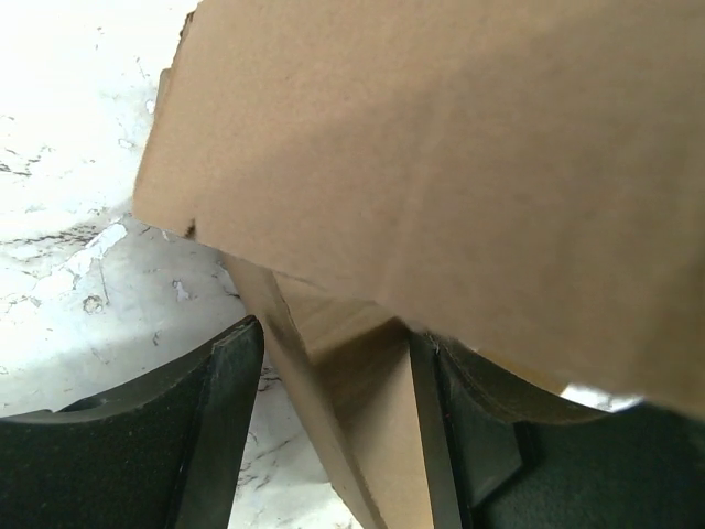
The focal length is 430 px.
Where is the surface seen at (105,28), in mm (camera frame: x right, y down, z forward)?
(-89, -86, 151)

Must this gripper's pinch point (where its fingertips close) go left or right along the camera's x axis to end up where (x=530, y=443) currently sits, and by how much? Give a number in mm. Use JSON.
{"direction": "right", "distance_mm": 27}

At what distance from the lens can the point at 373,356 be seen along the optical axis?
0.457 feet

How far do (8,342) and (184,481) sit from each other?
100 mm

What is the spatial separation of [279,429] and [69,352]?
3.54 inches

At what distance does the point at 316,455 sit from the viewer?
205mm

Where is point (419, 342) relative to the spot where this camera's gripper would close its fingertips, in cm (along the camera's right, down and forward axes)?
(2.6, 0.3, -1.8)

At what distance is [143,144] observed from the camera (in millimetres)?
159

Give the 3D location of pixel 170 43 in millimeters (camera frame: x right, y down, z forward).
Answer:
(-71, -86, 163)

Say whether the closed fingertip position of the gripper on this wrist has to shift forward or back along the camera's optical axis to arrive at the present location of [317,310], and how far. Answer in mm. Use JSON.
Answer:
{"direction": "back", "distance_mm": 22}

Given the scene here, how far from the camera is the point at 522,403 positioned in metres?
0.073

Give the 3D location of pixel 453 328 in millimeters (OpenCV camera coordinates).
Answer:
(16, 10, 71)

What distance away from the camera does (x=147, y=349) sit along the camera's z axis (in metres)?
0.161

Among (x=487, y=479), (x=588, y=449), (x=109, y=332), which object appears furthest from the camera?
(x=109, y=332)

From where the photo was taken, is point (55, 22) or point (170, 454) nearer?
point (170, 454)

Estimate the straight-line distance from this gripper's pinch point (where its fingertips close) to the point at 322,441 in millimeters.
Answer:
55

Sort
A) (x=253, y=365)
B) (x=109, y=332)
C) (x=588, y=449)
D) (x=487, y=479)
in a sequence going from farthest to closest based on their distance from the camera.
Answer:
(x=109, y=332), (x=253, y=365), (x=487, y=479), (x=588, y=449)

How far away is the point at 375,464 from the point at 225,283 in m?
0.091

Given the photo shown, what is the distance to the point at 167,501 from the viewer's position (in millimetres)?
74

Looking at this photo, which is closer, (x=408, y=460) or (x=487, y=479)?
(x=487, y=479)

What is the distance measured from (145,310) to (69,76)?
8.4 cm

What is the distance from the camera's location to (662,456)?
34 mm

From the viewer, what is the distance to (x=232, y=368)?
111mm

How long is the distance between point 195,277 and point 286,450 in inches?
3.50

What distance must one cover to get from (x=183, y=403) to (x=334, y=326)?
5.7 cm

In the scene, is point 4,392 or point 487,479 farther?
point 4,392

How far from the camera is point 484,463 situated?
68mm
